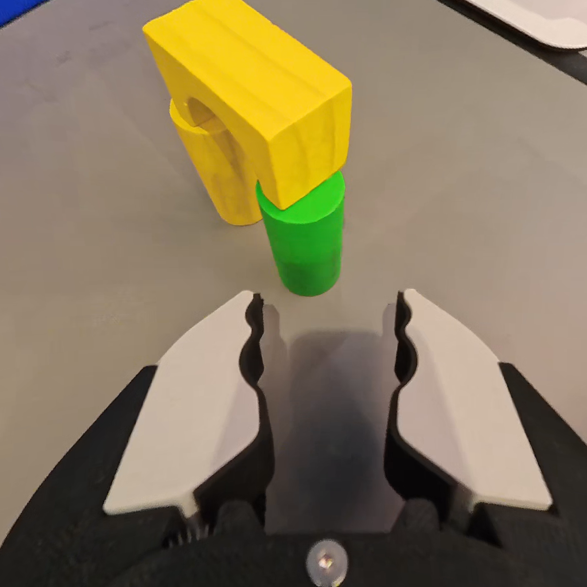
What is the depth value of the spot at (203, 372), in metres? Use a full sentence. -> From where the picture was taken, the spot at (203, 372) is about 0.092 metres away.
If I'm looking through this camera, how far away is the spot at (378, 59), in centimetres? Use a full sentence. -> The estimated depth of the spot at (378, 59) from the camera is 24.0 centimetres.
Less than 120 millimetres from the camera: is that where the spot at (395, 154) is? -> No.
